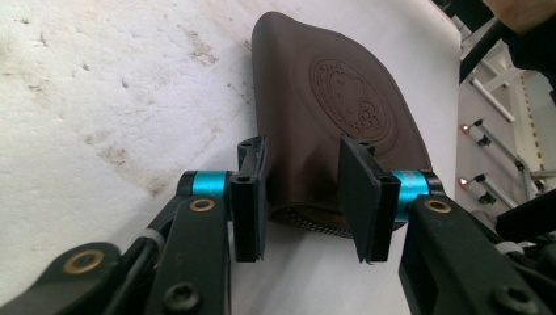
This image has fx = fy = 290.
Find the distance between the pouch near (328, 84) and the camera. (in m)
about 0.122 m
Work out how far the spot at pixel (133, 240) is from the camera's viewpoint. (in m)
about 0.087 m
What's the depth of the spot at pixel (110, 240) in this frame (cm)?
about 8.5 cm
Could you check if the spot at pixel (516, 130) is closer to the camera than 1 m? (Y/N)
N
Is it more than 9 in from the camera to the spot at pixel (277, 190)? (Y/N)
N
